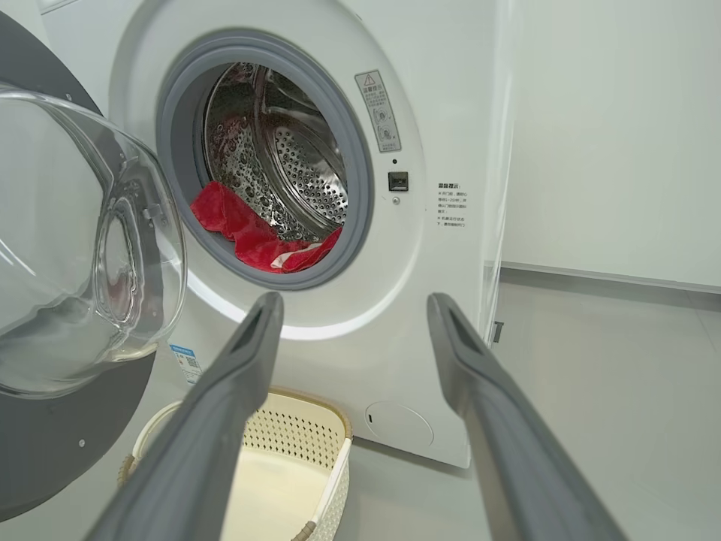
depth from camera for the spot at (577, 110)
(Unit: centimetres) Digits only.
80.7

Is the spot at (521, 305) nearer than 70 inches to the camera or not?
yes

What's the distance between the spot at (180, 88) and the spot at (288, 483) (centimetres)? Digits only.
58.6

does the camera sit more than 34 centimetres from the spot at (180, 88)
yes

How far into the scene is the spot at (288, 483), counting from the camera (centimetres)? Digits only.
55.2

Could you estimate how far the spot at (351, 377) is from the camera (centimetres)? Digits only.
54.9

